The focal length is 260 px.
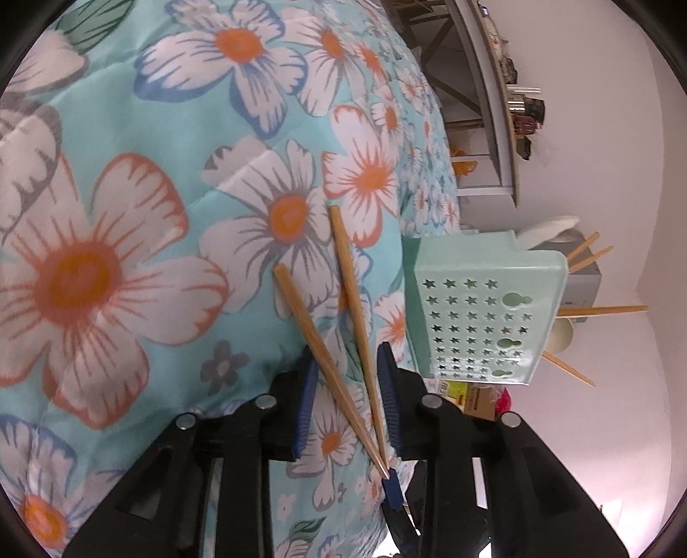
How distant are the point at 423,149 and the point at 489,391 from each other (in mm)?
1725

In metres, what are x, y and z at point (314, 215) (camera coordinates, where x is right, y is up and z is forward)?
(-0.011, 0.029, 0.100)

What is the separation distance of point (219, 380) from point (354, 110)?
12.5 centimetres

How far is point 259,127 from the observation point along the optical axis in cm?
6.9

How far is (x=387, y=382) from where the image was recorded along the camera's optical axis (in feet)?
0.309

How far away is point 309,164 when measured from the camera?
3.74 inches

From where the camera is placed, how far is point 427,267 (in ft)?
0.625

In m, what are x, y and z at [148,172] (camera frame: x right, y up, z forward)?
(-0.046, 0.027, 0.045)

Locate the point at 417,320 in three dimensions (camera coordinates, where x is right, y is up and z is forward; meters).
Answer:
(0.066, -0.028, 0.227)

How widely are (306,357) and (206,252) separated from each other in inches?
2.21

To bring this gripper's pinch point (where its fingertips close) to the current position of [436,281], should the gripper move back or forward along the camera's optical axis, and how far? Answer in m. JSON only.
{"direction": "forward", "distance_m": 0.063}

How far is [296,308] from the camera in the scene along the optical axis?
0.093 metres

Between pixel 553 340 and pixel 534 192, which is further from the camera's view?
pixel 534 192

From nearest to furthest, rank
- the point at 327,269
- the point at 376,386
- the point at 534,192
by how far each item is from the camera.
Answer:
the point at 327,269
the point at 376,386
the point at 534,192

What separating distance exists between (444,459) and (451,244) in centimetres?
17.8

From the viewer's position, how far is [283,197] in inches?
3.26

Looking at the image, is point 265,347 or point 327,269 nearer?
point 265,347

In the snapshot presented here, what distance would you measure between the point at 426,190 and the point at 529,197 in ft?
7.084

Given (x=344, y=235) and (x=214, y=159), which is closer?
(x=214, y=159)

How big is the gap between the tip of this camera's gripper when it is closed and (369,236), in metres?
0.066

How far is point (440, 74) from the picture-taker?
1.245 metres

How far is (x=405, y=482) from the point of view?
0.293m

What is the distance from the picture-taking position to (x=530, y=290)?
16.0cm

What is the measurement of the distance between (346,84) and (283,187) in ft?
0.222

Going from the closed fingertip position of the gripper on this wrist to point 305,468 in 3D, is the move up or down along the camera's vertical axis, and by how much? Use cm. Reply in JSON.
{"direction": "down", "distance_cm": 4.8}

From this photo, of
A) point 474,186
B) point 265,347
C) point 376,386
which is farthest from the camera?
point 474,186

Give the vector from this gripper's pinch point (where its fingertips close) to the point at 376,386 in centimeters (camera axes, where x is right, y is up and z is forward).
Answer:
(2.1, -2.8, 3.1)
